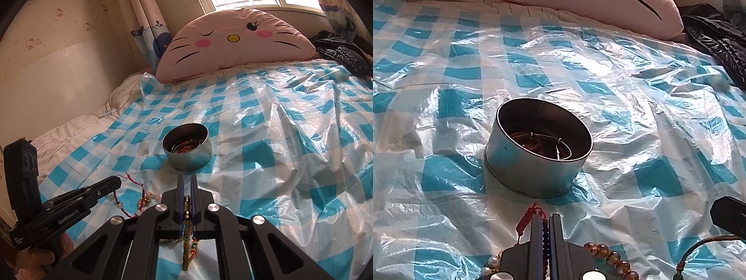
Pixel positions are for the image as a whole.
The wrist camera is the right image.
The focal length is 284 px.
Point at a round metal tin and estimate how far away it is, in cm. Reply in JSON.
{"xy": [538, 169], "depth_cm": 24.2}
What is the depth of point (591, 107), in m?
0.400
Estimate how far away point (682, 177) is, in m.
0.314
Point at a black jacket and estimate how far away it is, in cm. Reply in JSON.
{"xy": [731, 50], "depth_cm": 83.7}
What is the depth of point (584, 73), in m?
0.526
